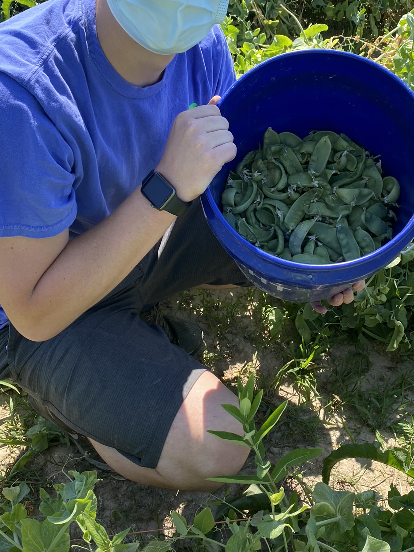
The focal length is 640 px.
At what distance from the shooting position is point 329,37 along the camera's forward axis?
3.28 m

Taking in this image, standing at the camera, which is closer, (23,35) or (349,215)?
(23,35)

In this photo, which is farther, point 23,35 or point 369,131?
point 369,131

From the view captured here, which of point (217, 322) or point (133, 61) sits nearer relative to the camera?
point (133, 61)

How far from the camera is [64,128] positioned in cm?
157

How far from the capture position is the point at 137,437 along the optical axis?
181cm

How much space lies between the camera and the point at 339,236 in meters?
1.92

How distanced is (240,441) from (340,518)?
0.31m

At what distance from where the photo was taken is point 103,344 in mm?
1868

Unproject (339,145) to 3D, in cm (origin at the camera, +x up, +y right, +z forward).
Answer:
(44, 45, 211)

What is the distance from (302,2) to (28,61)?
2.36m

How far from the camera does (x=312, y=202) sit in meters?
2.01

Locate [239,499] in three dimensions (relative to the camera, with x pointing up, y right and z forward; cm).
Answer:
(-62, 9, 184)

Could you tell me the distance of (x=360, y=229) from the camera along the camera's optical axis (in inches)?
77.3

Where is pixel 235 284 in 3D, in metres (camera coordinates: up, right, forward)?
(-0.03, 0.11, 2.45)

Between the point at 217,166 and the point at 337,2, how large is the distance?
228 cm

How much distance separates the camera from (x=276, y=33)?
3.23 m

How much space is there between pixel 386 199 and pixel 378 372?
0.73 meters

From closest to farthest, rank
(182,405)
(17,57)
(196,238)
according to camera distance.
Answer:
(17,57) < (182,405) < (196,238)

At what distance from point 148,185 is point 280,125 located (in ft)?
2.63

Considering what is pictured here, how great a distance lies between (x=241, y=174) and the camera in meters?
2.07

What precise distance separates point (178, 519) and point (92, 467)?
0.75 meters

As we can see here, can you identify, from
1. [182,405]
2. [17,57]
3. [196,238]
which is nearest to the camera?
[17,57]
